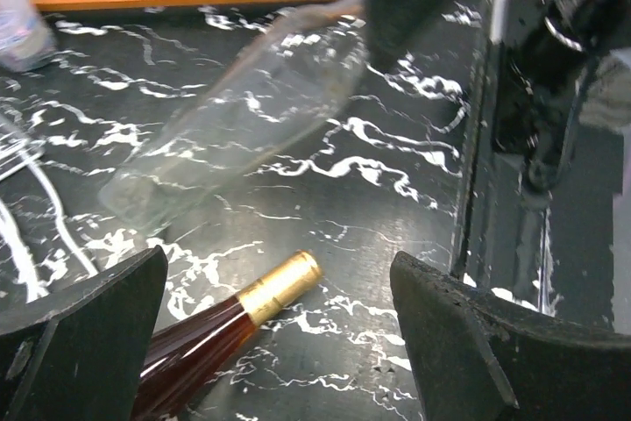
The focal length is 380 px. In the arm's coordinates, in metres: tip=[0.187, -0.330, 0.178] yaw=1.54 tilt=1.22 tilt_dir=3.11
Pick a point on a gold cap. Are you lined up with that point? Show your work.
Gold cap: pixel (281, 285)
Spot straight below the gripper: (277, 298)
Offset right in the picture ≈ 0.003 m
Offset up in the picture ≈ 0.009 m
Picture right, in the arm's axes = (cos(yaw), sin(yaw)) = (cos(1.54), sin(1.54)) = (0.031, 1.000)
Picture up, in the arm's axes = (-sin(yaw), cos(yaw)) = (-1.000, 0.031)
Move = offset right * picture right + offset up * picture up = 0.003 * (0.031, 1.000) + 0.009 * (-1.000, 0.031) = (-0.009, 0.003) m
Goal = tip + move = (0.187, -0.330) + (-0.009, 0.003) = (0.178, -0.327) m
Length of the move = sqrt((-0.009)^2 + 0.003^2) = 0.009 m
Lined up (within 0.02 m)? 0.009 < 0.02, so yes
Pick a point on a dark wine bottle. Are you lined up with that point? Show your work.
Dark wine bottle: pixel (194, 346)
Spot straight below the gripper: (277, 298)
Offset right in the picture ≈ -0.055 m
Offset up in the picture ≈ -0.032 m
Picture right, in the arm's axes = (cos(yaw), sin(yaw)) = (cos(1.54), sin(1.54)) = (0.031, 1.000)
Picture up, in the arm's axes = (-sin(yaw), cos(yaw)) = (-1.000, 0.031)
Move = offset right * picture right + offset up * picture up = -0.055 * (0.031, 1.000) + (-0.032) * (-1.000, 0.031) = (0.030, -0.056) m
Goal = tip + move = (0.187, -0.330) + (0.030, -0.056) = (0.217, -0.386) m
Length of the move = sqrt(0.030^2 + (-0.056)^2) = 0.064 m
Lined up (within 0.02 m)? 0.064 >= 0.02, so no
